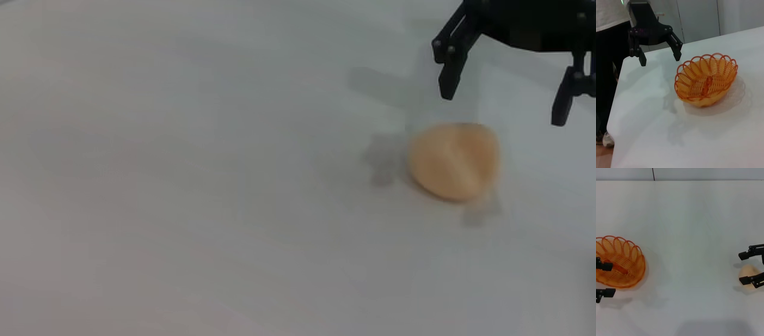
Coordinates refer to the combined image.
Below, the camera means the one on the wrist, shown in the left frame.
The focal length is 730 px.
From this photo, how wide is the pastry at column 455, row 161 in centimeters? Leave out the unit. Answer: 6.5
